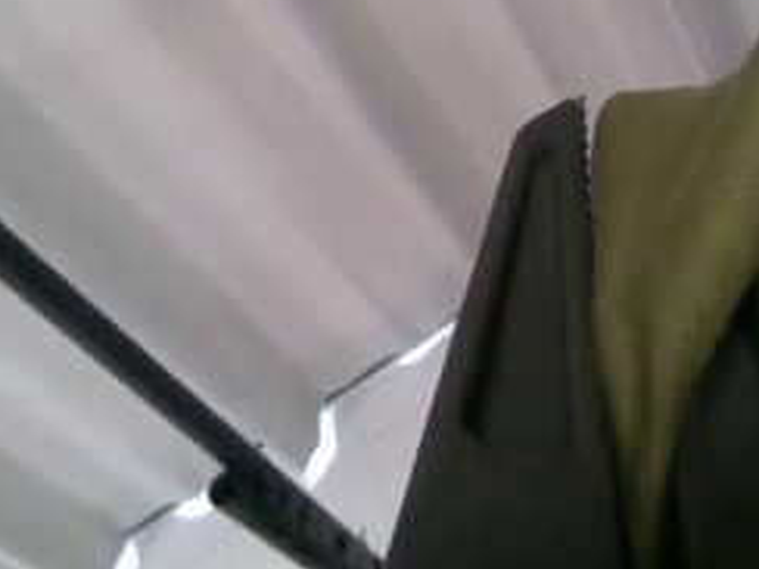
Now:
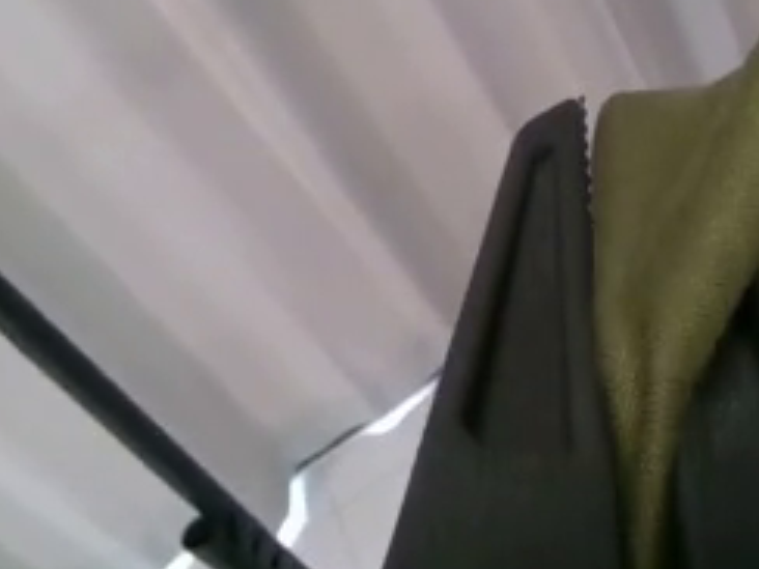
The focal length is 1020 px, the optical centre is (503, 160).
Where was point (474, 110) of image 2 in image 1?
[502, 40]
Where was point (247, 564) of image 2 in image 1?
[274, 517]
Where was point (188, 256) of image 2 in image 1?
[213, 190]
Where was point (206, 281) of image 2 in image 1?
[233, 215]
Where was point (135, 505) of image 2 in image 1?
[167, 434]
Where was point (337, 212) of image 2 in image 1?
[363, 146]
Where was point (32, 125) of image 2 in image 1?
[53, 59]
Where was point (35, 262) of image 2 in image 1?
[61, 197]
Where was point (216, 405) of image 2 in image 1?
[245, 337]
